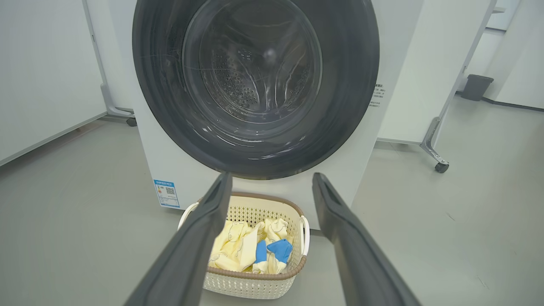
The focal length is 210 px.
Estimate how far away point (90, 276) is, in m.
0.49
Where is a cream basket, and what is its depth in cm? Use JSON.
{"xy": [254, 289], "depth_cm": 42.7}
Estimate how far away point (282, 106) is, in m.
0.49
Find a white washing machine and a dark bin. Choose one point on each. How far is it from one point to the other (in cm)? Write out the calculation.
White washing machine: at (400, 55), depth ≈ 37.7 cm
Dark bin: at (476, 87), depth ≈ 273.7 cm
Difference across the image ≈ 264.4 cm
Depth difference = 273.7 - 37.7 = 236.0 cm
Total distance = √(difference across the image² + depth difference²) = √(264.4² + 236.0²) = 354.4 cm
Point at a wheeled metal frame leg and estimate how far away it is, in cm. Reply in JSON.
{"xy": [440, 163], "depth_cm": 101.2}
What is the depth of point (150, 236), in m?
0.60
